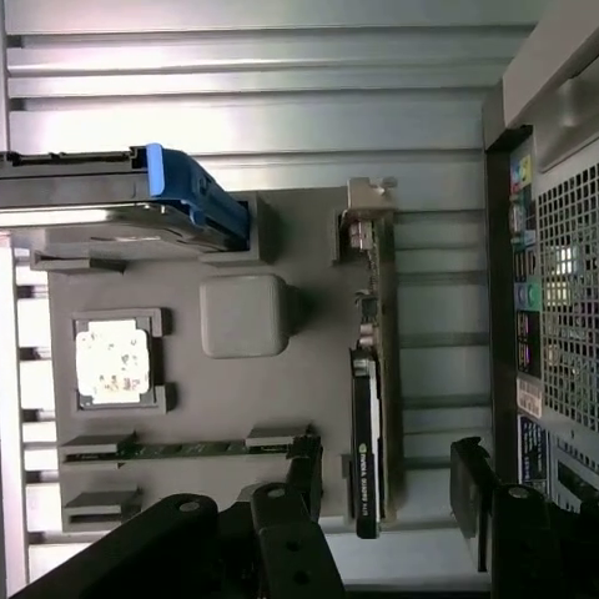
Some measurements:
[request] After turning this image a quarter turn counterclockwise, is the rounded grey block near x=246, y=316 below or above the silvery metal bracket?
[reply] below
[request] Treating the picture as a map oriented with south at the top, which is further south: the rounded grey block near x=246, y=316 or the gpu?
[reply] the rounded grey block
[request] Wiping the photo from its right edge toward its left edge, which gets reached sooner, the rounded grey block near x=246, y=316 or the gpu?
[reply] the gpu
